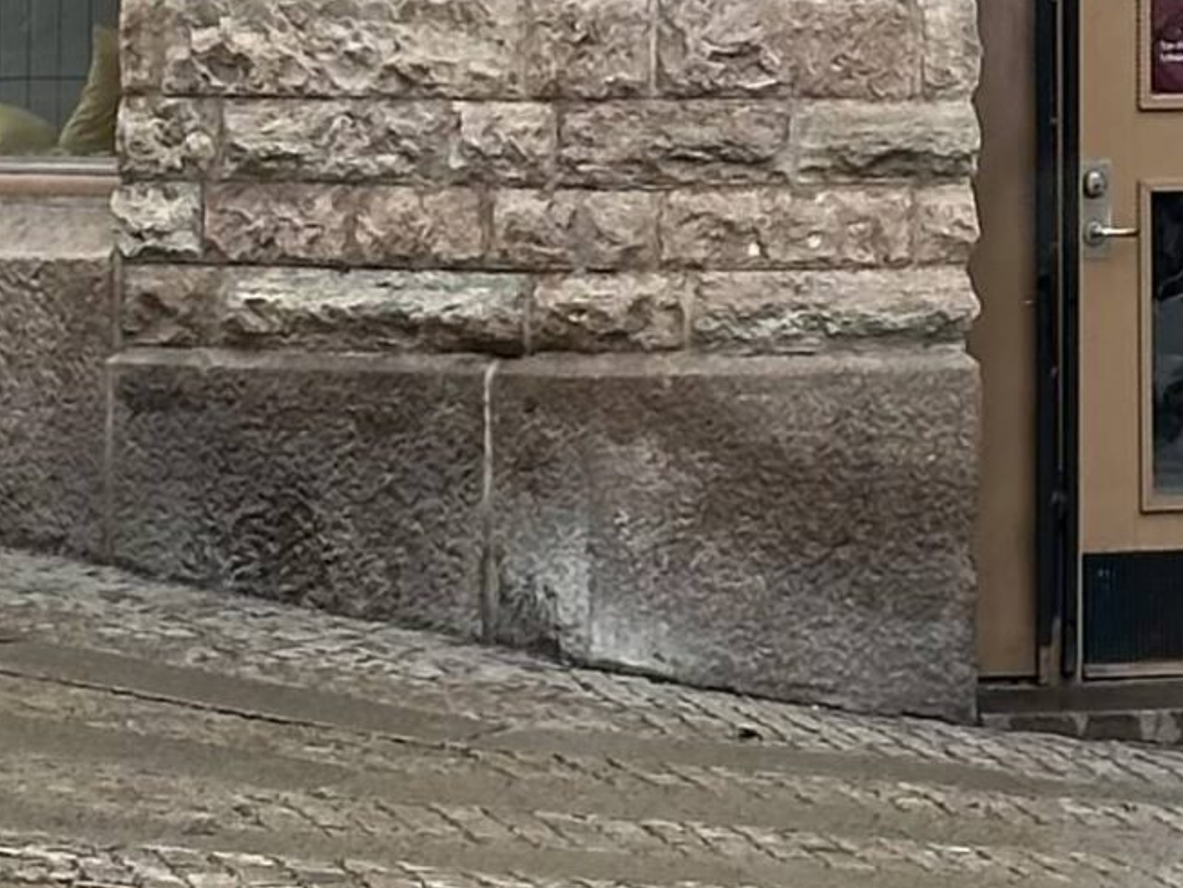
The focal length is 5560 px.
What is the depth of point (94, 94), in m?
12.852
